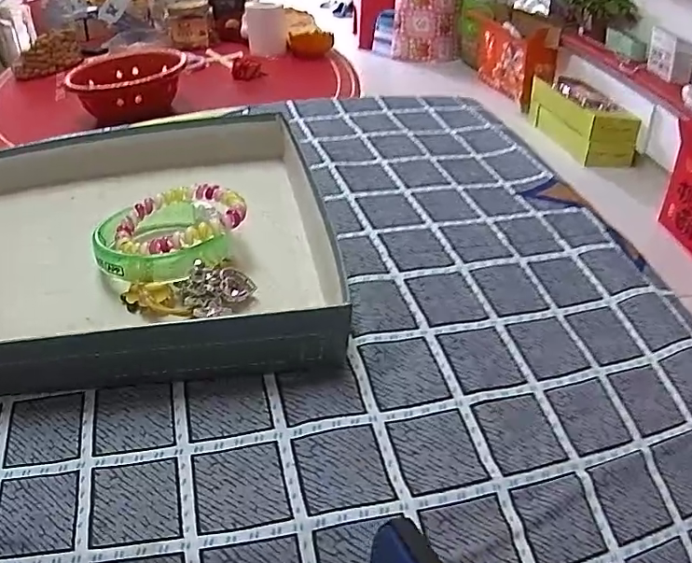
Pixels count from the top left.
(1) Find the distance between the tray seen at x=61, y=365 and pixel x=568, y=484. [cm] Just the number.
Solution: 21.8
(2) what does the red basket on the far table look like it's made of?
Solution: It looks like it's made of plastic.
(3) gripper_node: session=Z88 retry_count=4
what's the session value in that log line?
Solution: The session value is Z88.
(4) Of the two, pixel x=568, y=484 and pixel x=102, y=139, which is closest to the camera?
Solution: pixel x=568, y=484
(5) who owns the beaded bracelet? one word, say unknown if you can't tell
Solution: Unknown
(6) Say which is nearer to the lens: the tray seen at x=61, y=365 or pixel x=335, y=206.
Solution: tray seen at x=61, y=365
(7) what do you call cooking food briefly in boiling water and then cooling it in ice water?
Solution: Blanching
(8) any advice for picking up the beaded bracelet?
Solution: Grip it gently and lift slowly so the string doesn't snap or snag on the items next to it.
(9) Work out how far pixel x=545, y=107 is from the camera's viewpoint. [cm] Just the number.
Solution: 188.8
